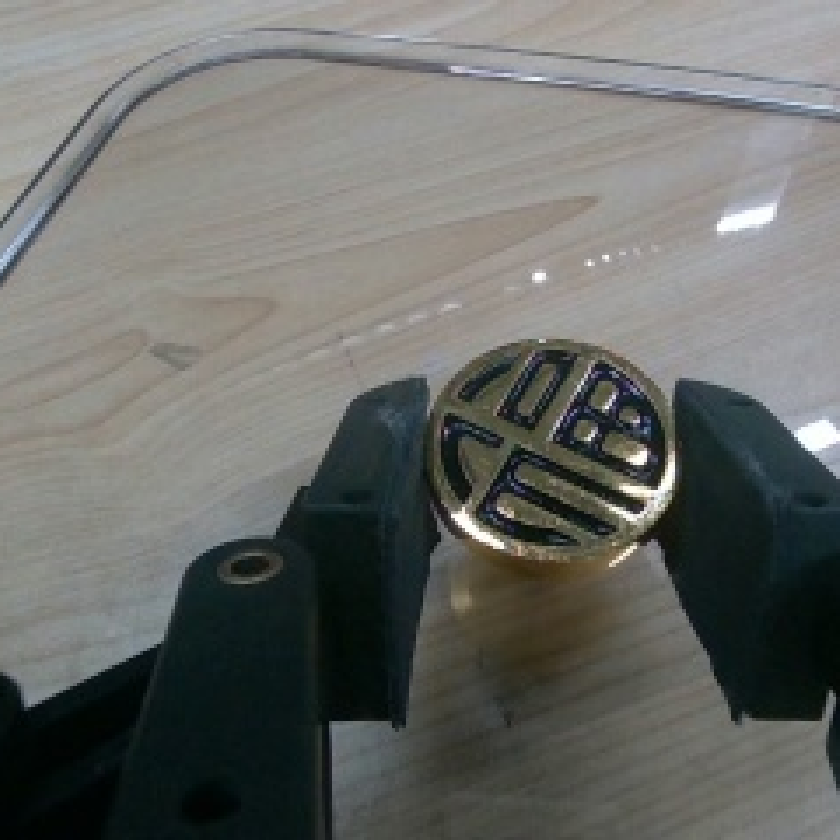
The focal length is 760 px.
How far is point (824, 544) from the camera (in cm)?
7.3
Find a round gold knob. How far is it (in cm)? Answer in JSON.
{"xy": [547, 425], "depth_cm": 8.8}
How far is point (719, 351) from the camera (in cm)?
14.5
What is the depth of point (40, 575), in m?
0.125
